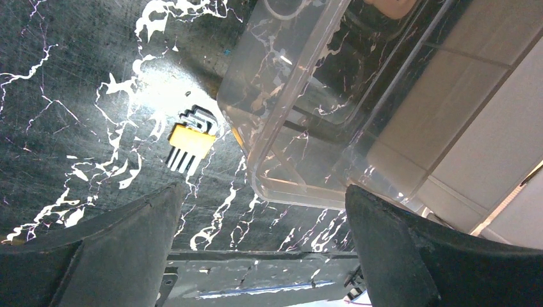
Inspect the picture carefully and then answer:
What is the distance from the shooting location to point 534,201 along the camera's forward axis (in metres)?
0.157

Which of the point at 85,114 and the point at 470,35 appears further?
the point at 470,35

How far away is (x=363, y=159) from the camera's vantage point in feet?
1.130

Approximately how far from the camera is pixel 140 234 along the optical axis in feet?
0.335

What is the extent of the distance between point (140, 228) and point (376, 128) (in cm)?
28.7

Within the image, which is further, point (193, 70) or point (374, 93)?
point (374, 93)

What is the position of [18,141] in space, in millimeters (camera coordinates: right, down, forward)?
(-161, -10, 177)

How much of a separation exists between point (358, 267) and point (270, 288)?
8.96 inches

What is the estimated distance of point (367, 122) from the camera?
0.329m

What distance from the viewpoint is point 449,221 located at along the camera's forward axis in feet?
0.607

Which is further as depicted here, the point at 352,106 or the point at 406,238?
the point at 352,106

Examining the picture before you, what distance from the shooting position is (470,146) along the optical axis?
183mm

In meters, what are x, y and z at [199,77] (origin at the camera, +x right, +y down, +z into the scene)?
(-0.051, -0.060, 0.211)

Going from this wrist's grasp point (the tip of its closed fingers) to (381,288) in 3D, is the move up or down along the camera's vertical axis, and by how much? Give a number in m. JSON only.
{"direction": "down", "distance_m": 0.032}

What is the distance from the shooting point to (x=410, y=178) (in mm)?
278

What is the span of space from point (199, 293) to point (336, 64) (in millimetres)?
329

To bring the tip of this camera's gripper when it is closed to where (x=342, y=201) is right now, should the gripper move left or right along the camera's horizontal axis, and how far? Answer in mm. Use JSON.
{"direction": "right", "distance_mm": 58}

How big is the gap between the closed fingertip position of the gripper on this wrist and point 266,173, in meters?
0.011

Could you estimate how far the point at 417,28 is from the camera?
28.8 centimetres

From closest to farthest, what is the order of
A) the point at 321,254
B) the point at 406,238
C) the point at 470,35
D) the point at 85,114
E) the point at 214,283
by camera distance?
the point at 406,238 < the point at 85,114 < the point at 470,35 < the point at 214,283 < the point at 321,254

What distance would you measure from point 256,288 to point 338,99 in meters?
0.311

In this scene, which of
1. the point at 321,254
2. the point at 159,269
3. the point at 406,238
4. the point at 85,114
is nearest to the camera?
the point at 406,238

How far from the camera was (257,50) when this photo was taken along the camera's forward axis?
0.177 metres

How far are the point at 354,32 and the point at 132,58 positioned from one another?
0.192 m

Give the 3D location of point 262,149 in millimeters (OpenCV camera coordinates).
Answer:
(-2, -4, 141)

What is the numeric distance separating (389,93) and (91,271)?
324 millimetres

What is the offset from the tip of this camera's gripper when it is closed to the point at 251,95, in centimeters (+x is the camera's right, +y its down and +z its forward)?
(-0.7, -5.5, 2.0)
